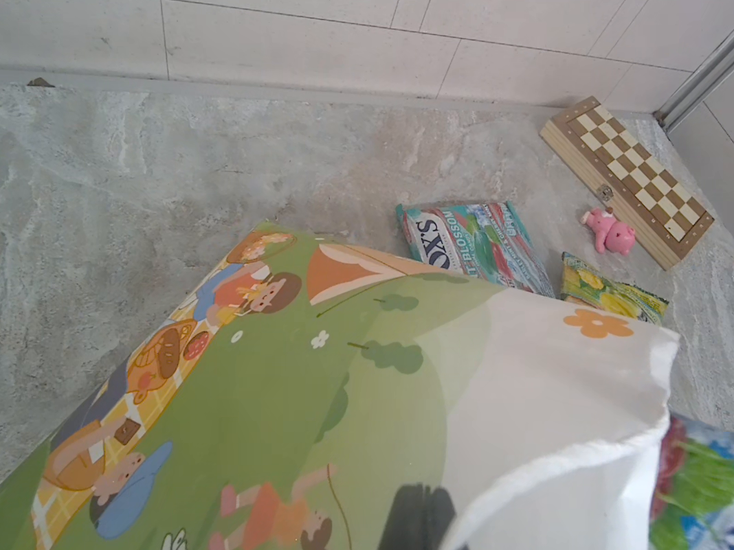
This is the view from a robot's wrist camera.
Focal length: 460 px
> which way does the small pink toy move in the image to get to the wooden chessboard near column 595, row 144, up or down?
up
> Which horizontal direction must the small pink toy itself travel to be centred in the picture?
left
